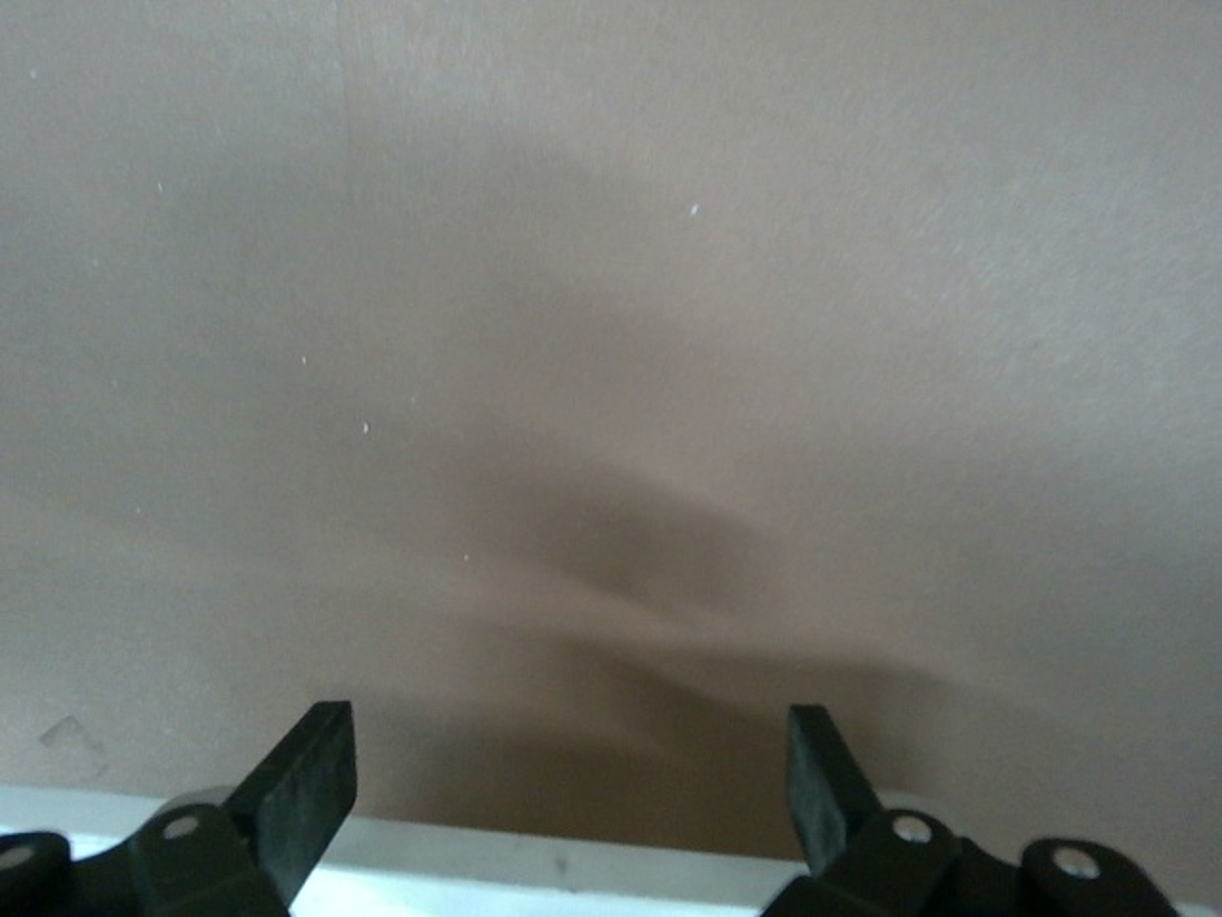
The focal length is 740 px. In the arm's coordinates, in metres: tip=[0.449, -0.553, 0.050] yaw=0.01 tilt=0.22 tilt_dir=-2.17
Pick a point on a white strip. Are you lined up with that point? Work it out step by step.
White strip: pixel (573, 860)
Where the gripper would land: (607, 622)
Error right in the image ≈ 0.002 m
Error up in the image ≈ -0.018 m
Image right, in the arm's axes = (cos(yaw), sin(yaw)) = (cos(0.01), sin(0.01)) = (1.000, 0.010)
Image up, in the arm's axes = (-sin(yaw), cos(yaw)) = (-0.010, 1.000)
Move = error right × image right + error up × image up = 0.002 × (1.000, 0.010) + (-0.018) × (-0.010, 1.000) = (0.002, -0.018) m
Goal = tip + move = (0.449, -0.553) + (0.002, -0.018) = (0.451, -0.571) m
Distance to move = √(0.002² + (-0.018)²) = 0.018 m
Lined up (within 0.02 m)? 0.018 < 0.02, so yes
